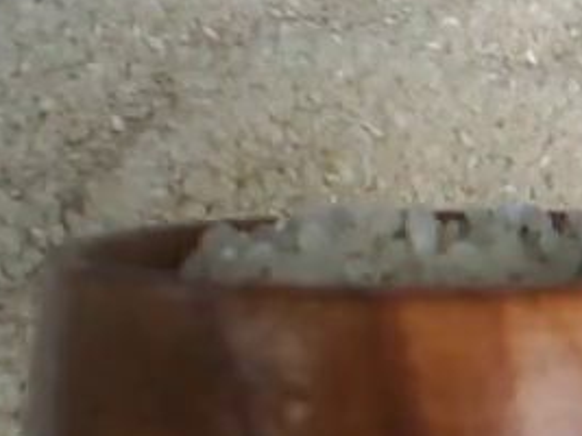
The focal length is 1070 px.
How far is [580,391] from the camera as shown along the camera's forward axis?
0.067m

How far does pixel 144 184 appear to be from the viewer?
0.839ft

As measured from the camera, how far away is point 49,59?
0.862 feet

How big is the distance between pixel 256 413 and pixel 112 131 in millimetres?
198

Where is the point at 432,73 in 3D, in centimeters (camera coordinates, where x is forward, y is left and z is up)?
(27.0, -3.6, 3.7)

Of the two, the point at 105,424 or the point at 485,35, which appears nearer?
the point at 105,424

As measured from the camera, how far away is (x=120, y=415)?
76 millimetres

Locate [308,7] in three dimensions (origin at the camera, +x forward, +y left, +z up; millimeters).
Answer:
(277, -5, 53)

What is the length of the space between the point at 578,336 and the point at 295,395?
0.73 inches

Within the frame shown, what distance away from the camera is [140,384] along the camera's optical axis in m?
0.074

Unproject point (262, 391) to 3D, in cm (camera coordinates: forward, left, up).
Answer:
(6.9, 0.2, -1.1)

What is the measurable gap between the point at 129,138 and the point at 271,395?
0.197 metres

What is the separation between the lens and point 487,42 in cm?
27.5

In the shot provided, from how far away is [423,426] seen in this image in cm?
6.6

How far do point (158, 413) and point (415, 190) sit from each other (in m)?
0.189

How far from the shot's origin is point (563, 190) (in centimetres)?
25.7

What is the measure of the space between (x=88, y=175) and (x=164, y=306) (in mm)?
185

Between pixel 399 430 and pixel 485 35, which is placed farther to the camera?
pixel 485 35

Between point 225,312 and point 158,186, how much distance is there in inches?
7.40

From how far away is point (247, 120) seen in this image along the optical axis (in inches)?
10.38
